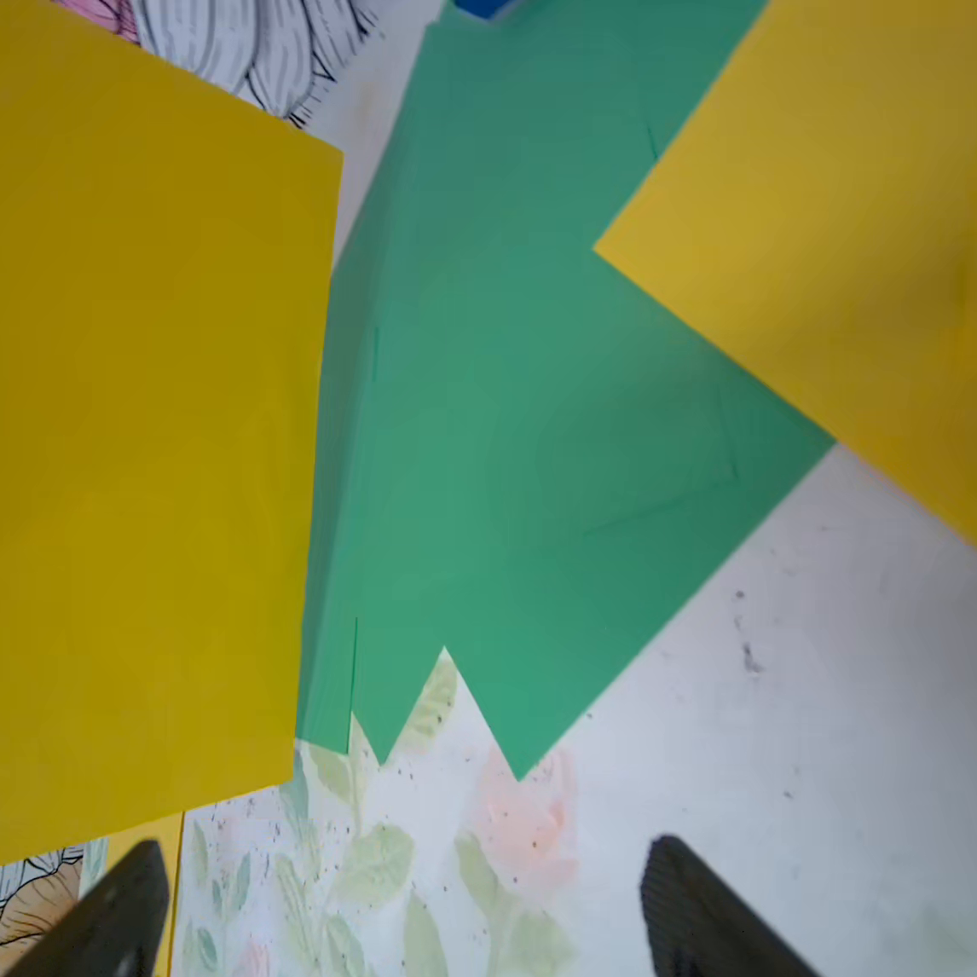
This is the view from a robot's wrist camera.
In this image, the top green sheet at 552,456 sits on the gripper's right.
The approach-axis offset between the TCP and the top green sheet at 552,456 is 134mm.
